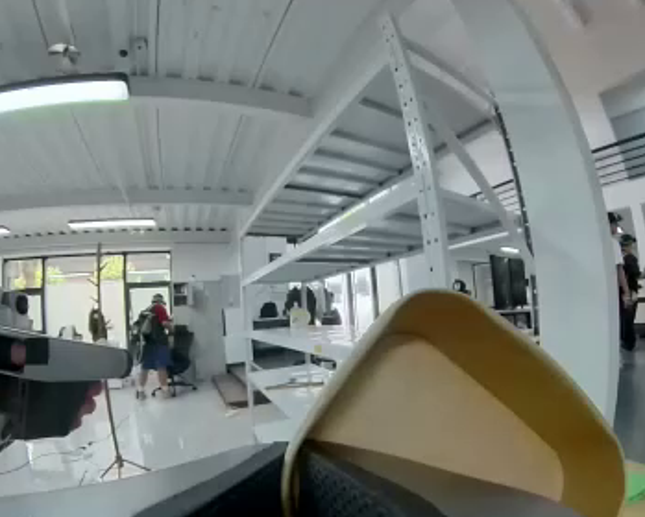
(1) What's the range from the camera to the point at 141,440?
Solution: 197.5 cm.
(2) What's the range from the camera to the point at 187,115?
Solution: 218.3 cm.
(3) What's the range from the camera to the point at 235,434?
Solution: 222.2 cm.
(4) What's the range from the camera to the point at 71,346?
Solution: 14.1 cm.
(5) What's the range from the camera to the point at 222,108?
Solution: 189.2 cm.
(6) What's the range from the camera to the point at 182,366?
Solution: 378.1 cm.
